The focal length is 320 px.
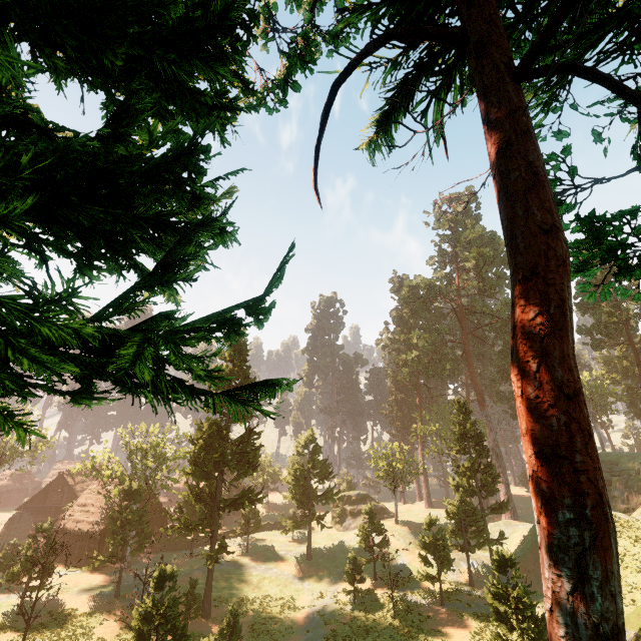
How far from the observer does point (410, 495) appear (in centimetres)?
7544

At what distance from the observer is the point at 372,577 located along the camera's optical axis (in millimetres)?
30547

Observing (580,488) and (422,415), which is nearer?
(580,488)

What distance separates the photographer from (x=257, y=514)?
39594 mm

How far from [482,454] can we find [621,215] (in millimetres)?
34256

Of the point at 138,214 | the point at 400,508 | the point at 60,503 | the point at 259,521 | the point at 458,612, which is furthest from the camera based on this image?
the point at 400,508

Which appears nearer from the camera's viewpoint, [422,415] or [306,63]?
[306,63]

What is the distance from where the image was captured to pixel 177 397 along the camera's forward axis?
157 inches

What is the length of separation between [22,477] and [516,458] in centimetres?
10774

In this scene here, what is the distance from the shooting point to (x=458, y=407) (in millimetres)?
35219

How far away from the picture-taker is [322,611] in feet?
86.2

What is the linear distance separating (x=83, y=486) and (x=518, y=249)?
64252 mm

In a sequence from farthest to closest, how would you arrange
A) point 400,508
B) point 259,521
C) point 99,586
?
point 400,508
point 259,521
point 99,586

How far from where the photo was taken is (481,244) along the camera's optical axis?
2207 inches

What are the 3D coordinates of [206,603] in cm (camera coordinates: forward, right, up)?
(2639, -936, -2330)

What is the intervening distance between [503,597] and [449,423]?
3901 cm

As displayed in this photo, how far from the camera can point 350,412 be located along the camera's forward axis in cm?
7944

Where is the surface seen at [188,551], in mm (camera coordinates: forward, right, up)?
(37938, -15590, -27327)

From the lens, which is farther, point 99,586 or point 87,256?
point 99,586

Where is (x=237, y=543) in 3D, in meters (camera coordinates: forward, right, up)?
(40.88, -10.54, -28.42)

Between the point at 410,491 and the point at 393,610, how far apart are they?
60585 mm

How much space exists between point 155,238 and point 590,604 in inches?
226

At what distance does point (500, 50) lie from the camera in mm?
4406
